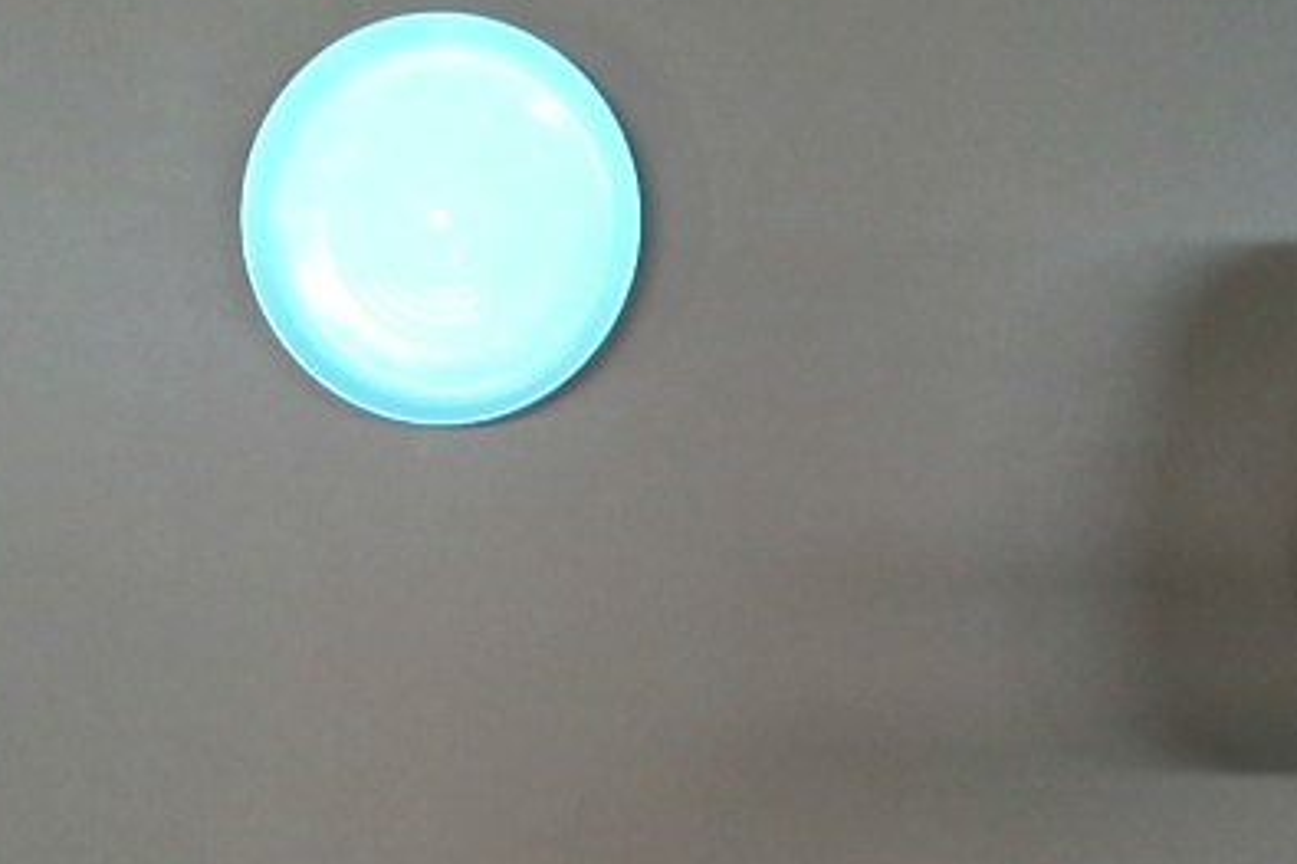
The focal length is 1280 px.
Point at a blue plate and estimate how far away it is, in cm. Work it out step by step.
Position in the image: (441, 198)
Edges: (439, 14), (439, 425)
Span in pixels = 425 - 14 = 411 px
Real span ≈ 18.6 cm
Distance = focal length * real span / span in pixels = 1280 * 18.6 / 411 = 57.9 cm
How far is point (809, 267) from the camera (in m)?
0.602
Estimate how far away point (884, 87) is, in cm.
59.0
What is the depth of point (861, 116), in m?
0.592
